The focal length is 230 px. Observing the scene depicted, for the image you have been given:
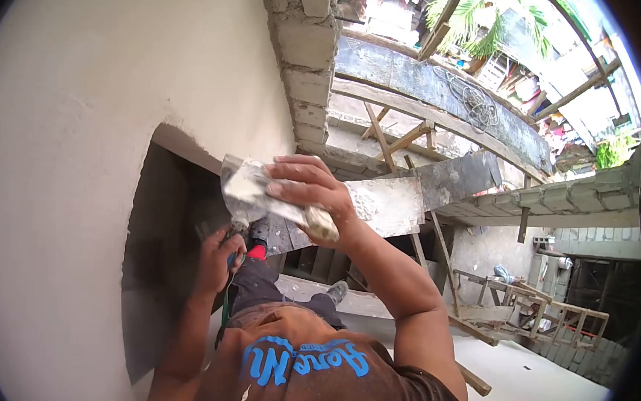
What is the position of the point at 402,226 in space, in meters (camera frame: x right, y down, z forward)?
(0.530, 0.163, 1.428)

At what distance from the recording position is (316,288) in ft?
4.45

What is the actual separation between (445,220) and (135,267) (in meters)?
3.15

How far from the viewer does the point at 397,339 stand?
311 mm

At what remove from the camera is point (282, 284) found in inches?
52.03

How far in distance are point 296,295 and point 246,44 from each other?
1.37 meters

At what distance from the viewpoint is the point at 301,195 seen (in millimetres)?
233

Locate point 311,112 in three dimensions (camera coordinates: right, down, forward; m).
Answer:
(-0.037, -0.378, 0.947)

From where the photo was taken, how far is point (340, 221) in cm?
27.2

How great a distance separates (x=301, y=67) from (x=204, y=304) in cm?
69.2

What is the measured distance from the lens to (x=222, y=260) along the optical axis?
1.211 ft

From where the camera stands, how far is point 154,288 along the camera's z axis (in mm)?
1520

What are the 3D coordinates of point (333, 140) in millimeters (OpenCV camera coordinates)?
(162, -707, 2692)

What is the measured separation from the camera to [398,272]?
328 mm

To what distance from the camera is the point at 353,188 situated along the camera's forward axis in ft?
4.67
